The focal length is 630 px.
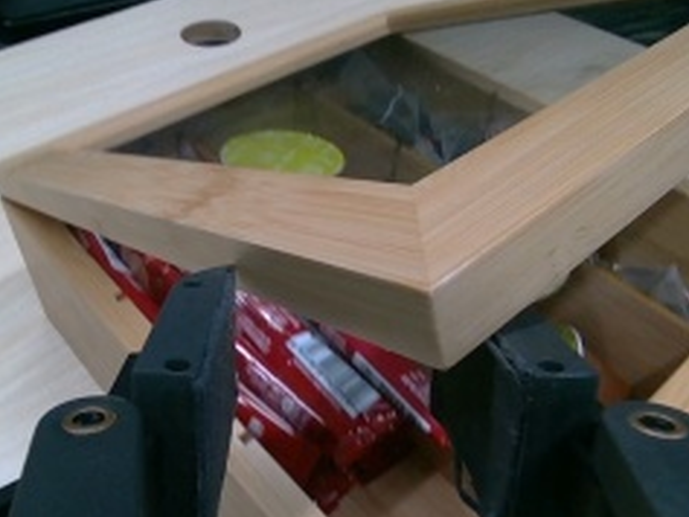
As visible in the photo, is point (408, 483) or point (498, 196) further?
point (408, 483)

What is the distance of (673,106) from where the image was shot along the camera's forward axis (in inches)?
4.81

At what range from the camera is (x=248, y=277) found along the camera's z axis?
12.2cm

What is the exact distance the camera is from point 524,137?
0.409ft

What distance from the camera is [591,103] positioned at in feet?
0.452

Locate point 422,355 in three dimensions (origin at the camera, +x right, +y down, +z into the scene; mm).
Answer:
(11, 14, 88)

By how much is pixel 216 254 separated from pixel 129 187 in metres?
0.061

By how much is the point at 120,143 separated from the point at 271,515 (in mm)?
168

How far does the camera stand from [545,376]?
77mm

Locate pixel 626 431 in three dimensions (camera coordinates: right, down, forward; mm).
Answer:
(31, 19, 71)

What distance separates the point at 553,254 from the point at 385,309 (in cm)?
2.8

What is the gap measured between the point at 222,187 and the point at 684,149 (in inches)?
3.83

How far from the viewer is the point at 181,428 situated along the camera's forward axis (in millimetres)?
73

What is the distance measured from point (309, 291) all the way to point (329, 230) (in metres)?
0.010

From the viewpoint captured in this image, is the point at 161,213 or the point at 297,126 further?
the point at 297,126

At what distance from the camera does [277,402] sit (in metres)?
0.193

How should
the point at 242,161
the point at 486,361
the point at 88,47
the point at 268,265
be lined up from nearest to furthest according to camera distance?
the point at 486,361
the point at 268,265
the point at 242,161
the point at 88,47

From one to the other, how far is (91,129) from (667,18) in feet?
0.719

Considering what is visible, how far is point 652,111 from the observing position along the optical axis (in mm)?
121

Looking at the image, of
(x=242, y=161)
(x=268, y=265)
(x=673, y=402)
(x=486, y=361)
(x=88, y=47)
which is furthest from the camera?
(x=88, y=47)

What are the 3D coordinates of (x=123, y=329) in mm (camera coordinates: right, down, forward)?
(-72, 23, 200)

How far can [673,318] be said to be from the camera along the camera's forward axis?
224 millimetres
